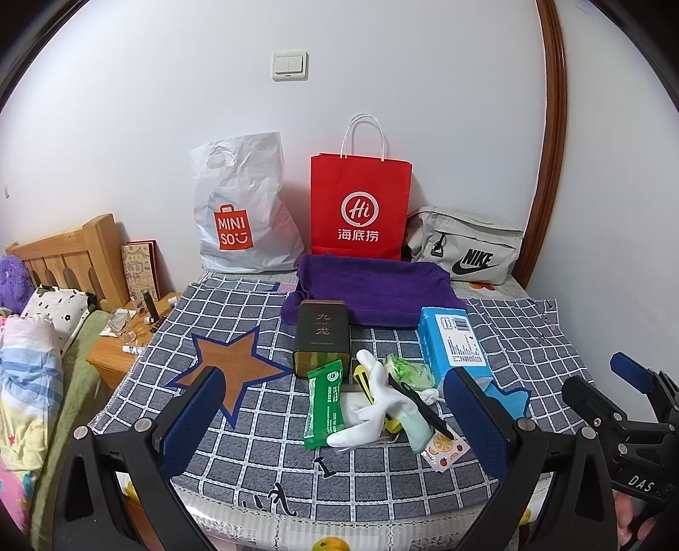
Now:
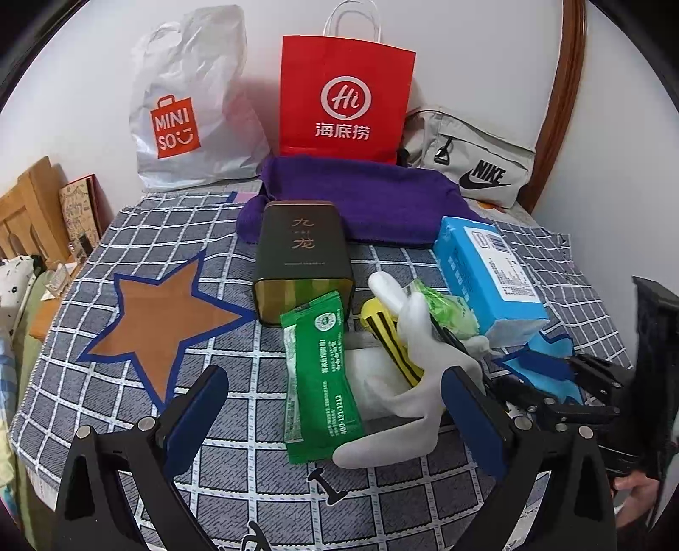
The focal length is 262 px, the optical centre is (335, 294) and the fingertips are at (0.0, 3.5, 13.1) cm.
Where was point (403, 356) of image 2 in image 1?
[370, 394]
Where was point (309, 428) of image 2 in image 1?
[316, 429]
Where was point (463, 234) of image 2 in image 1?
[433, 320]
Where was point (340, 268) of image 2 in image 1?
[343, 347]
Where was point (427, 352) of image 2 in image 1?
[376, 391]
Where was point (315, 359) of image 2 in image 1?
[324, 395]
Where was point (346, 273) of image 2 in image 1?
[346, 350]
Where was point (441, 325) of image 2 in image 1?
[400, 381]
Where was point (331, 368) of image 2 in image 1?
[332, 400]
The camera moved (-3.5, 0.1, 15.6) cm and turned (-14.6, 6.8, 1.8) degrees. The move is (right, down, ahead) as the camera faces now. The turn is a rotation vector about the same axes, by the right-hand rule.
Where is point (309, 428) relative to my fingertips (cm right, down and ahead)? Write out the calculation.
In image 1: (316, 429)
Lens distortion: too large to triangulate
Depth ≈ 14.6 cm
Right of the camera ≈ -1.6 cm
Down from the camera ≈ 8.3 cm
Offset = (right, down, depth) − fingertips = (-1.6, 8.3, 14.6) − (0.0, 3.5, 13.1) = (-1.6, 4.8, 1.5) cm
Between the fingers? no
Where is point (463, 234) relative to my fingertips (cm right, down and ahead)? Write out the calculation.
In image 1: (433, 320)
Lens distortion: too large to triangulate
Depth ≈ 27.1 cm
Right of the camera ≈ 14.8 cm
Down from the camera ≈ -6.9 cm
Offset = (right, down, depth) − fingertips = (14.8, -6.9, 27.1) − (0.0, 3.5, 13.1) = (14.8, -10.4, 14.0) cm
Between the fingers? no
